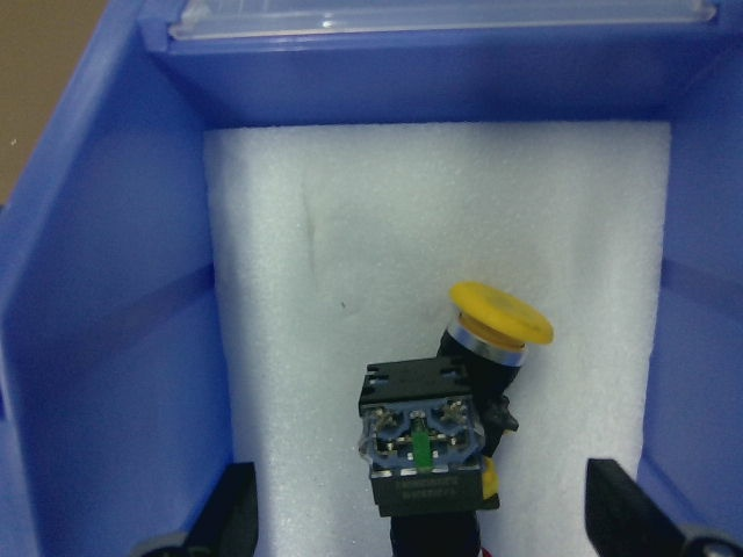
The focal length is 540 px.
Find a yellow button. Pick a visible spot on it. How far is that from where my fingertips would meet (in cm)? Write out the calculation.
Where the fingertips would meet: pixel (416, 473), depth ~ 16.0 cm
Yellow button: pixel (496, 310), depth ~ 17.5 cm
Forward = object depth - fingertip depth = 17.5 - 16.0 = 1.5 cm
Right of the fingertips ~ 2.7 cm
Down from the fingertips ~ -4.8 cm
Total distance = sqrt(forward**2 + right**2 + down**2) = sqrt(1.5**2 + 2.7**2 + (-4.8)**2) = 5.7 cm
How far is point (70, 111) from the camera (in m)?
0.14
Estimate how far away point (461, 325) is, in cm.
18.5
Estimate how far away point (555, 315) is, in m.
0.21
